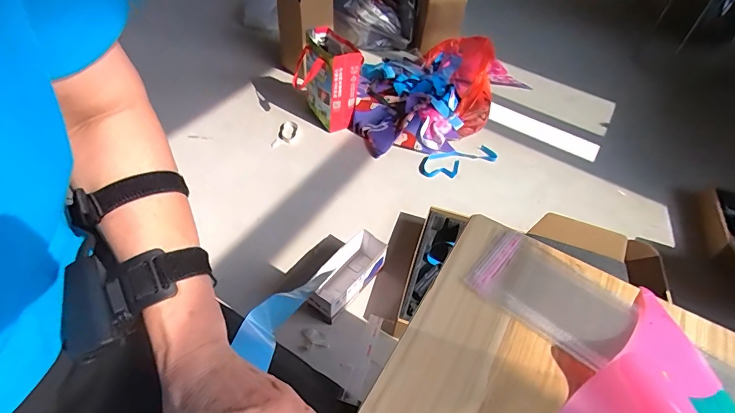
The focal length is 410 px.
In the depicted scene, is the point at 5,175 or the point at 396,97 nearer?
the point at 5,175

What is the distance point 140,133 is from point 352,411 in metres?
0.29

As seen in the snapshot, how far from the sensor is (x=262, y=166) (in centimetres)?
137.5

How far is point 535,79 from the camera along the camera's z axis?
1.70 metres

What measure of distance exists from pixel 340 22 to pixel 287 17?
1.152 feet

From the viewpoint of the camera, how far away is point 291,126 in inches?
55.20

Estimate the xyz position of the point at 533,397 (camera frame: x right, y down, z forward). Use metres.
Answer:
(0.153, 0.176, 0.381)

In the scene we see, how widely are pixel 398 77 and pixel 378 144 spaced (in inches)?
11.79

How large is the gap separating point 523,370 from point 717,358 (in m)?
0.20

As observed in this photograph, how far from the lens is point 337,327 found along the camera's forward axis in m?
0.95

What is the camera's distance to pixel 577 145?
4.788ft

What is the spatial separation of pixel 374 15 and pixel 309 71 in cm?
58.9

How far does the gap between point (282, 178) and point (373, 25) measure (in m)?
0.84

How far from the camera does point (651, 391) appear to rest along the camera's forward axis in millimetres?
381

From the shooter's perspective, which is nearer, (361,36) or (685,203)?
(685,203)

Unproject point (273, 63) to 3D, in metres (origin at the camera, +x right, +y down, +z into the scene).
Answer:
(-0.383, -0.580, 1.674)

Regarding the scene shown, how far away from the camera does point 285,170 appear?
1334 mm

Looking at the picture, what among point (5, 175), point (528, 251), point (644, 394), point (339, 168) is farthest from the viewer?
point (339, 168)

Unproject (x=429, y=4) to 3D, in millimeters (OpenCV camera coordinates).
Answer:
(261, -845, 1727)

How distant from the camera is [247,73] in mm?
1680

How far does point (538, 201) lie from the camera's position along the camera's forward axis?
131.8 cm

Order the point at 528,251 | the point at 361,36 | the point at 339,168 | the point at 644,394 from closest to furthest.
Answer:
1. the point at 644,394
2. the point at 528,251
3. the point at 339,168
4. the point at 361,36

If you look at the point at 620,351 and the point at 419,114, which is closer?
the point at 620,351
